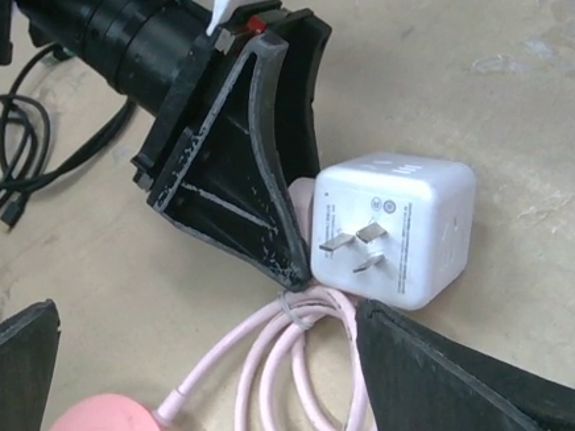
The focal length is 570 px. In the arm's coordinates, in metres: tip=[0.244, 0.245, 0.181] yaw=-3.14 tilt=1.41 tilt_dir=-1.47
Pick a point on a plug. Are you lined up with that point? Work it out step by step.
Plug: at (392, 198)
Where the gripper would land if it went straight down: (394, 410)
Gap right in the picture ≈ 0.032 m
Gap up in the picture ≈ 0.068 m
Picture right, in the arm's axes = (cos(yaw), sin(yaw)) = (cos(-3.14), sin(-3.14)) = (-1.000, -0.002)
Picture up, in the arm's axes = (-sin(yaw), cos(yaw)) = (0.002, -1.000)
Move = gap right × picture right + gap up × picture up = 0.032 × (-1.000, -0.002) + 0.068 × (0.002, -1.000) = (-0.032, -0.068) m
Target = tip + move = (0.244, 0.245) + (-0.032, -0.068) = (0.212, 0.177) m
Distance to move = √((-0.032)² + (-0.068)²) = 0.075 m
Lined up (within 0.02 m)? 0.075 ≥ 0.02, so no
